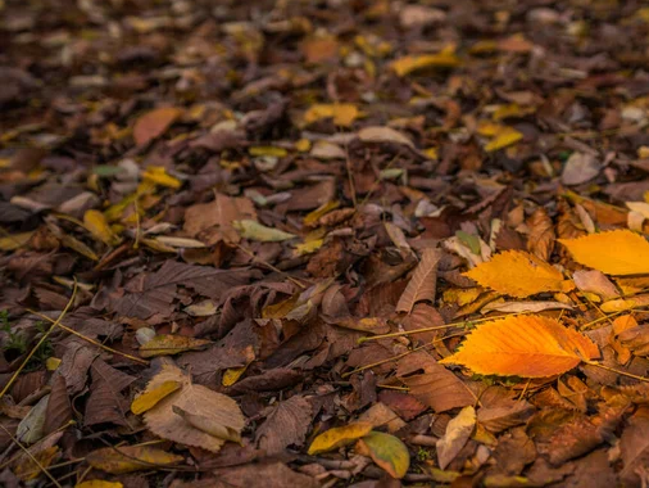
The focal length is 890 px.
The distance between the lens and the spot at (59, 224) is 56.9 cm.
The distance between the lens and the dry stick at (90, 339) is 48.0 cm.
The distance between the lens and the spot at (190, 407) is 43.6 cm.
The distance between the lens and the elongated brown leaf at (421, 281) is 49.5 cm.
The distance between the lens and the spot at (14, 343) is 47.1 cm.
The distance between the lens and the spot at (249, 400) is 44.5 cm.
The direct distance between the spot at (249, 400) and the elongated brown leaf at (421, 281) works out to 11.6 cm.
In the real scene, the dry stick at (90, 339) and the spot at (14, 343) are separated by 3.8 cm, point to point.
